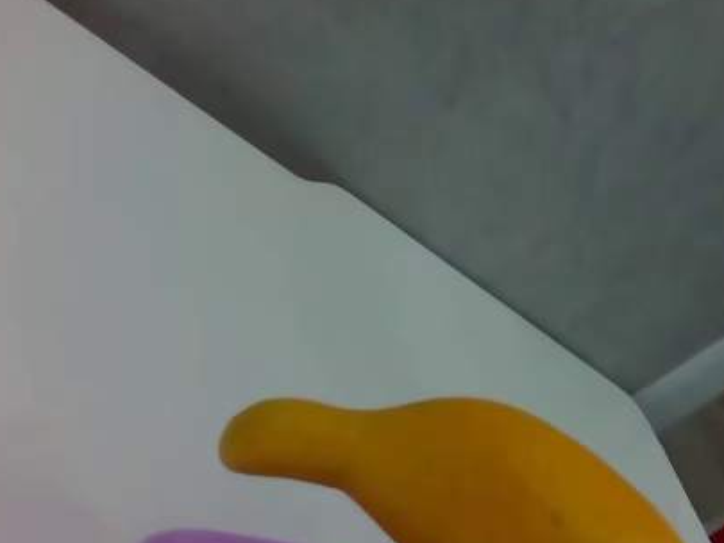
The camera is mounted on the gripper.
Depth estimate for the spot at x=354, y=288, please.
about 56.6 cm

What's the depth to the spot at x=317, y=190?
about 60.7 cm

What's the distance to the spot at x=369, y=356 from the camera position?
about 52.7 cm

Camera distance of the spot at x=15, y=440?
about 31.6 cm

